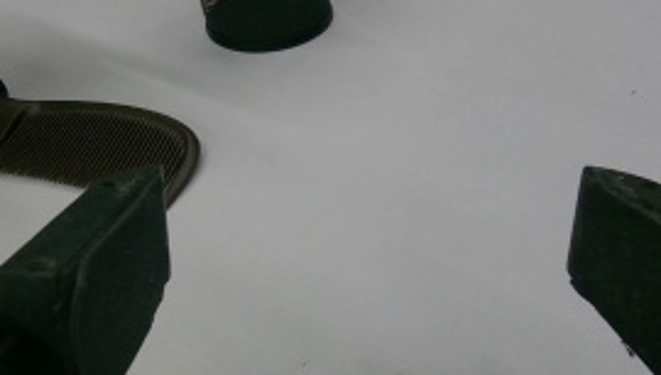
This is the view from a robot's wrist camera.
Need depth of the comb at (x=91, y=143) from the camera. No need to be exact. Spell it out. twenty-six centimetres
Need depth of the point at (x=79, y=111) from the camera. No need to be exact. Spell it out. twenty-seven centimetres
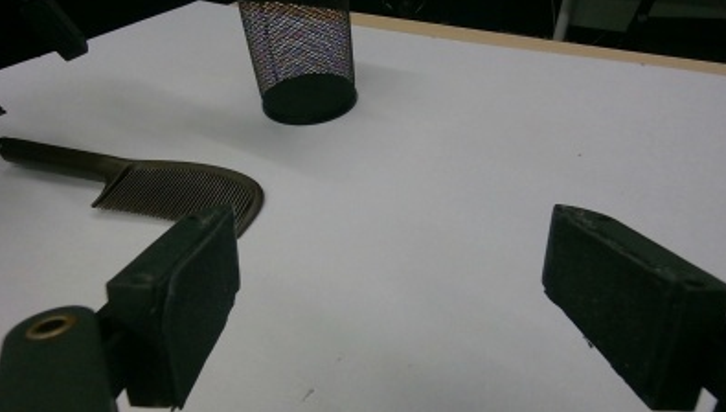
Need depth of the cup at (x=302, y=48) from the camera. No need to be exact. Spell it out. twenty-eight centimetres
Need depth of the point at (x=489, y=394) from the camera. No need to be exact. Spell it out. sixteen centimetres
